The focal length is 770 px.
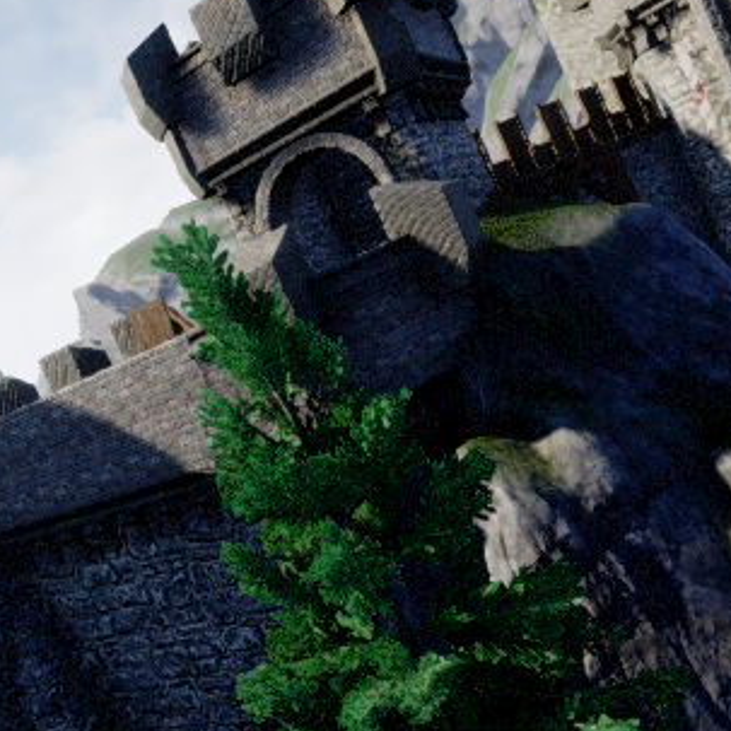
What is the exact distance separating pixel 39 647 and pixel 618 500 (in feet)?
45.5

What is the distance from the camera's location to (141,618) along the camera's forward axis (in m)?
17.3

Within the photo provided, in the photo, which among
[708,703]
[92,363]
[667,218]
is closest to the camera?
[708,703]

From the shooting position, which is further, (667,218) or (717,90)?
(717,90)

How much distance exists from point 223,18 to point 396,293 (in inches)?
288

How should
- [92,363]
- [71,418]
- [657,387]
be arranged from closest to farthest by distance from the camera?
1. [657,387]
2. [71,418]
3. [92,363]

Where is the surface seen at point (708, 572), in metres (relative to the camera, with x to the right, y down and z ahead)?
(4.83, 3.04, 12.77)

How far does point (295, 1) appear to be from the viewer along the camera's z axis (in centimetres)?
1604

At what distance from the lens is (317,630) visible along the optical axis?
395 inches

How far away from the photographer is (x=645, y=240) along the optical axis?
1630cm

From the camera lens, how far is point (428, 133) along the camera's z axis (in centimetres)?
1728

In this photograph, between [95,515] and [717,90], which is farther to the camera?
[717,90]

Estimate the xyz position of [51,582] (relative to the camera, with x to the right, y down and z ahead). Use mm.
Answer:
(-7823, 5401, 18081)

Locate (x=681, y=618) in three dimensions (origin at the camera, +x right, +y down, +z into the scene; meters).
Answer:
(4.38, 3.67, 12.52)

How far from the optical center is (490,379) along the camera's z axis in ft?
47.0

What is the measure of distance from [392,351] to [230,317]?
5.64m

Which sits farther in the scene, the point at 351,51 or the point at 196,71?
the point at 196,71

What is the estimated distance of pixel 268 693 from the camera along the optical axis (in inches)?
325

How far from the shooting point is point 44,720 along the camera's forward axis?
17.8 meters

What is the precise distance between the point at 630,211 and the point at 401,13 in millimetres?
6233

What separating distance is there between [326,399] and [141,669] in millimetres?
12122

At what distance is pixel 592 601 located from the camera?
12.5 meters

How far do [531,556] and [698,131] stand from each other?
18859 mm
